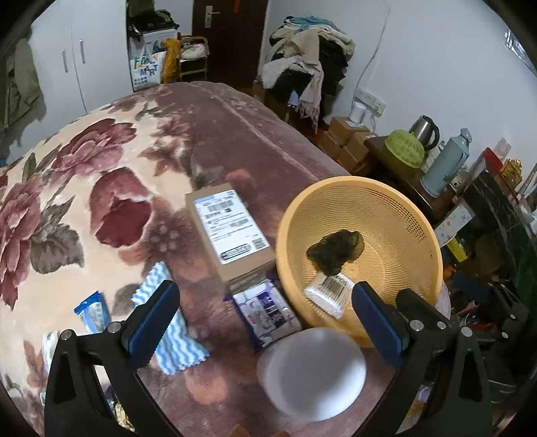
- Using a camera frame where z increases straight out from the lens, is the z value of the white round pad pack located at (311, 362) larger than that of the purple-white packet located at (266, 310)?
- No
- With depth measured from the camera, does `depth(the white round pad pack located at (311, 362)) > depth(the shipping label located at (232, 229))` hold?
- No
